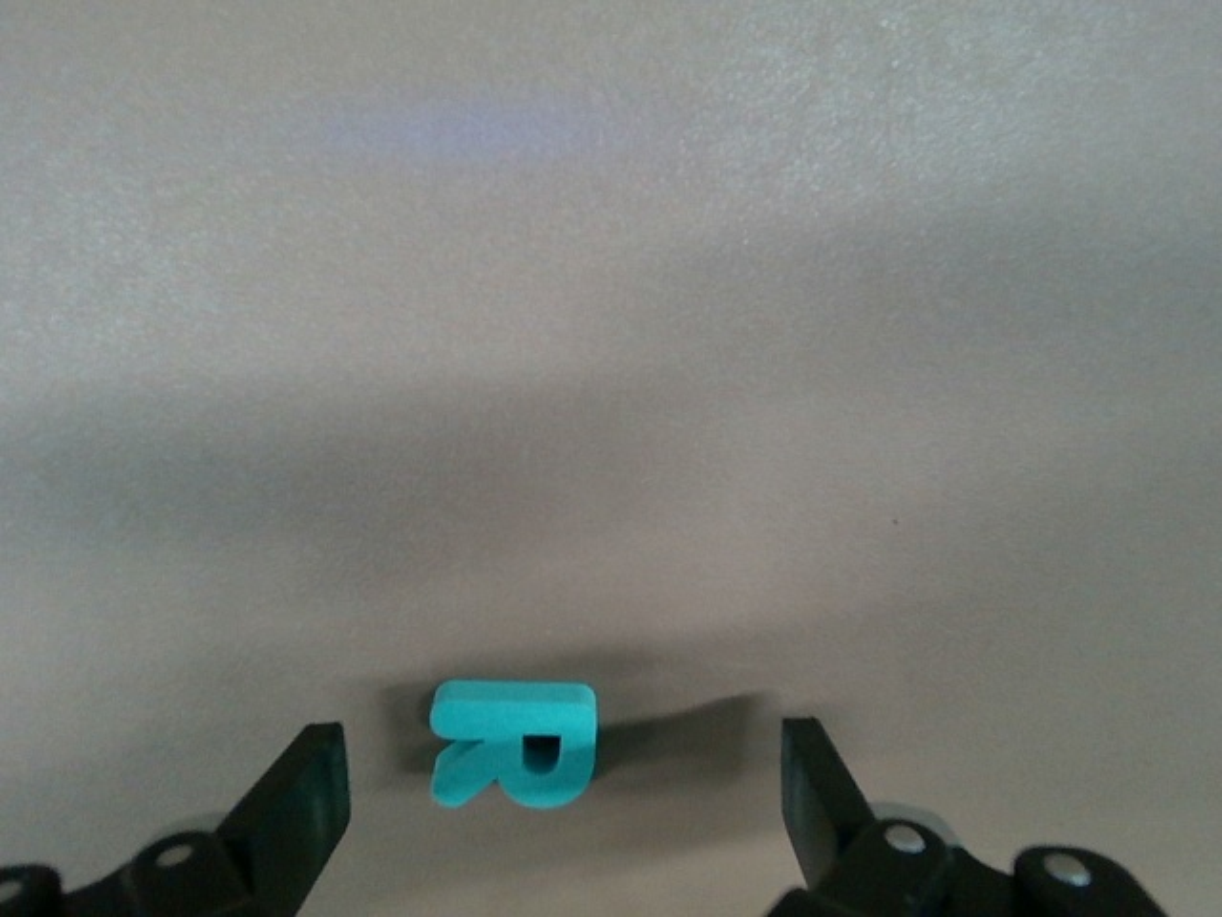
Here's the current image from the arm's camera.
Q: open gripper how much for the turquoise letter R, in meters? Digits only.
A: 0.030
